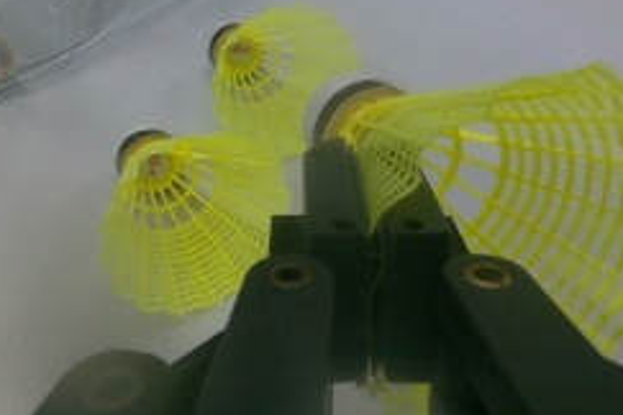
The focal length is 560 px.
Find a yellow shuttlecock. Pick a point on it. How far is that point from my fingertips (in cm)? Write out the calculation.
Where the fingertips would meet: pixel (348, 193), depth ≈ 11.2 cm
Yellow shuttlecock: pixel (201, 193), depth ≈ 22.0 cm
Forward = object depth − fingertip depth = 22.0 − 11.2 = 10.8 cm
Right of the fingertips ≈ -4.9 cm
Down from the fingertips ≈ 0.8 cm
Straight-line distance = √(forward² + right² + down²) = √(10.8² + (-4.9)² + 0.8²) = 11.9 cm
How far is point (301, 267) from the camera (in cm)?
7.1
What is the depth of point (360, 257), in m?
0.080
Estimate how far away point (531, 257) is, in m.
0.140
